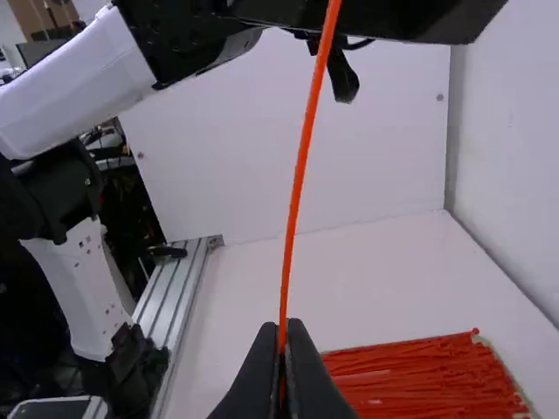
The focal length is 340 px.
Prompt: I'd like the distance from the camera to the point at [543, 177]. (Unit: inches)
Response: 22.7 inches

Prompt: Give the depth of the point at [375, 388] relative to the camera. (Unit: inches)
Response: 20.7 inches

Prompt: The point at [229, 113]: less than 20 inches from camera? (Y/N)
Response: N

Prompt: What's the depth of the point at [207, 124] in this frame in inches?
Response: 31.5 inches

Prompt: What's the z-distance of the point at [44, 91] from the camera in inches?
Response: 9.6 inches

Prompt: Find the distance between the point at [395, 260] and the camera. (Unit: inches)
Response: 31.0 inches

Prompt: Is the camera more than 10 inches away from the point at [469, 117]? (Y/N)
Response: Y

